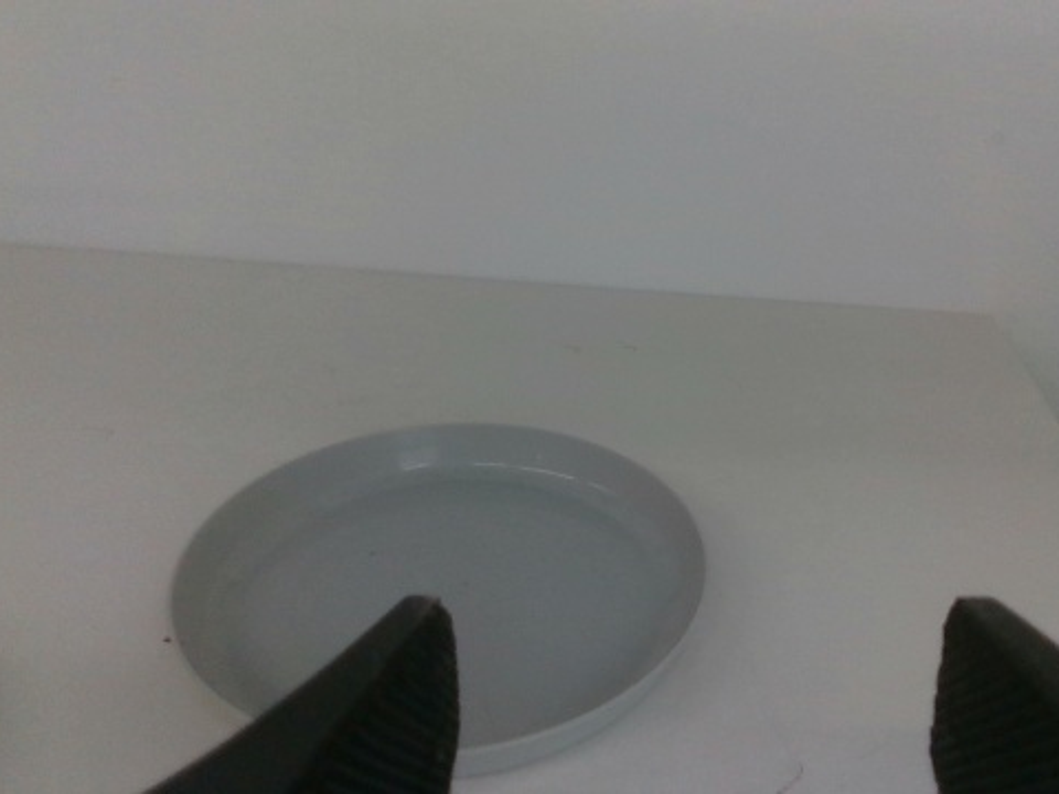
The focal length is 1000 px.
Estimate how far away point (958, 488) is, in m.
0.477
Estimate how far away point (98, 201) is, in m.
0.638
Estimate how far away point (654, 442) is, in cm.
49.2
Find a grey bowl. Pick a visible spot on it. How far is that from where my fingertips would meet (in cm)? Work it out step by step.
Where the fingertips would meet: pixel (706, 660), depth ≈ 11.9 cm
Grey bowl: pixel (501, 519), depth ≈ 42.1 cm
Forward = object depth - fingertip depth = 42.1 - 11.9 = 30.2 cm
Right of the fingertips ≈ -7.0 cm
Down from the fingertips ≈ 2.1 cm
Distance = √(forward² + right² + down²) = √(30.2² + (-7.0)² + 2.1²) = 31.1 cm
